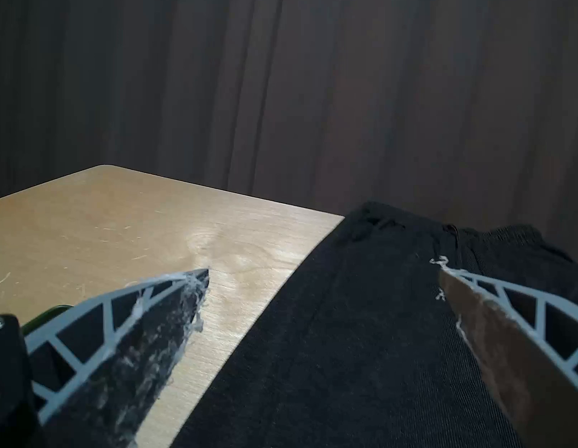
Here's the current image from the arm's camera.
Is the spot at pixel (39,127) nearer to the point the photo was taken from than the spot at pixel (192,201)?
=> nope
Estimate the camera's range to the spot at pixel (569,219).
=> Estimated at 1041 mm.
Of the spot at pixel (485,78) and the spot at pixel (1,225), which lies nearer to the camera?
=> The spot at pixel (1,225).
Depth of the spot at pixel (416,95) from the viewer?
=> 1040 mm.
How far is the spot at pixel (407,375) from me, looking through this camera?
=> Looks like 246 mm.
need distance the spot at pixel (407,375) to the spot at pixel (39,127)
=> approx 1576 mm
Any idea how far the spot at pixel (569,219) is from the spot at pixel (192,201)?
=> Looks like 1216 mm.
